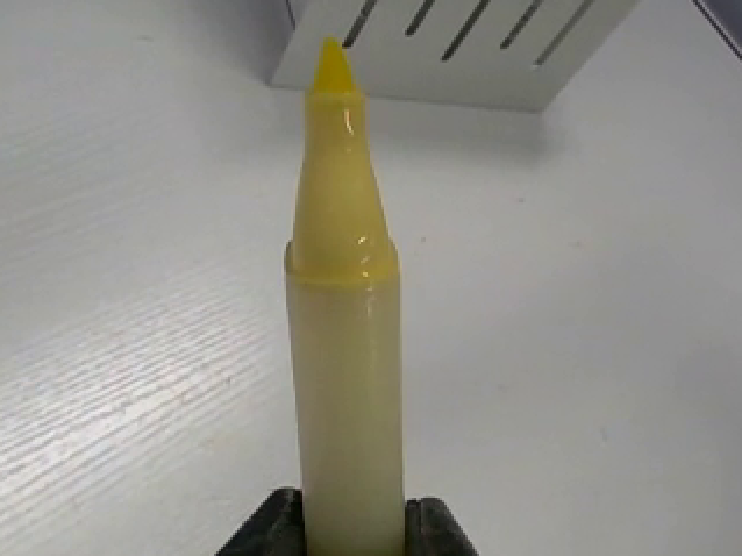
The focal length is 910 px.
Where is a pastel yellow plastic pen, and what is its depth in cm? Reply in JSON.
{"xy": [338, 259], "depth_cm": 11.4}
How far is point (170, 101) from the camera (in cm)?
46.1
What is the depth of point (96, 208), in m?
0.418
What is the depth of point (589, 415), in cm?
49.8
